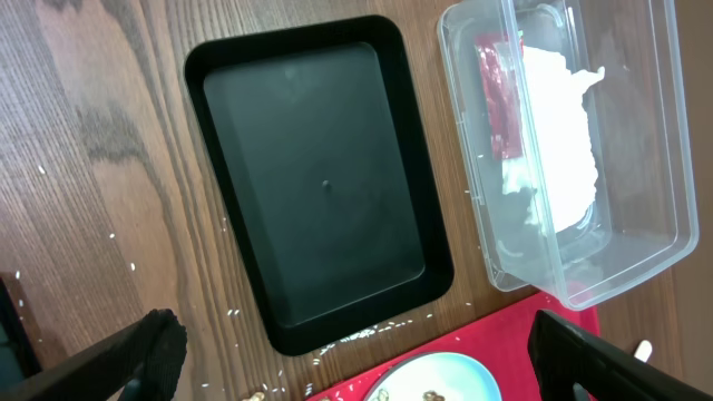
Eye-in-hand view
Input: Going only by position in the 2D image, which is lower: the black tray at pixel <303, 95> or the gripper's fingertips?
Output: the gripper's fingertips
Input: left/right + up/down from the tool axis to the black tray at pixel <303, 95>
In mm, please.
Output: 50 to the left, 12 up
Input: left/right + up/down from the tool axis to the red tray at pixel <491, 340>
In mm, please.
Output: 160 to the right, 263 down
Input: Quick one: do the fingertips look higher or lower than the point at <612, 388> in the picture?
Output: higher
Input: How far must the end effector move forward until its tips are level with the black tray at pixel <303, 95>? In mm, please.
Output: 277
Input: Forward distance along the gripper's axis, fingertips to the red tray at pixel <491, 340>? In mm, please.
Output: 240
